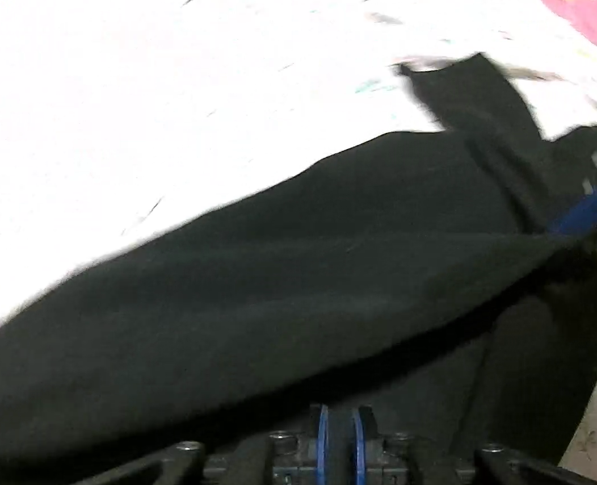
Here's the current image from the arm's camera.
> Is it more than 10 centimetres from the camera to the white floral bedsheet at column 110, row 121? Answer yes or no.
Yes
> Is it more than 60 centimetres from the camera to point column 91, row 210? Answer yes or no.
No
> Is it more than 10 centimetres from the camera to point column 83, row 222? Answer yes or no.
Yes
